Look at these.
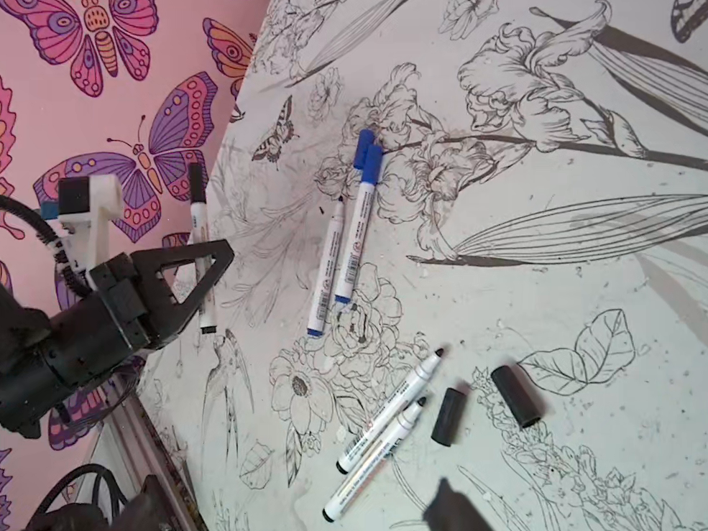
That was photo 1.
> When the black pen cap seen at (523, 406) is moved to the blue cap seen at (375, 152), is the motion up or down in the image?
up
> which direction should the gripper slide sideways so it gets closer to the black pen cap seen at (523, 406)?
right
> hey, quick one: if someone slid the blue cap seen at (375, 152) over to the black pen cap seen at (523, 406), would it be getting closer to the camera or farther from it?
closer
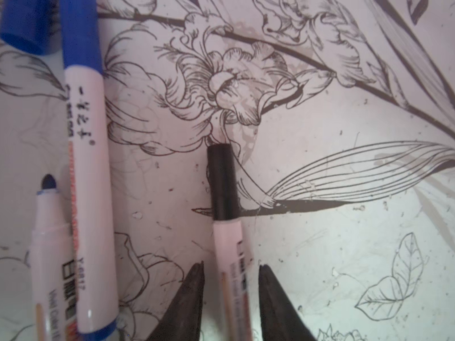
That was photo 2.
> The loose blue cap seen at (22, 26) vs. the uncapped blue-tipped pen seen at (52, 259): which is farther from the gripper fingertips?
the loose blue cap
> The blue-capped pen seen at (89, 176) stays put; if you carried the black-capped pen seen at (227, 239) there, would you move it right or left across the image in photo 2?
left
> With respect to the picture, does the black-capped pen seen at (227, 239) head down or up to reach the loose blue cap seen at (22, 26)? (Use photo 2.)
up
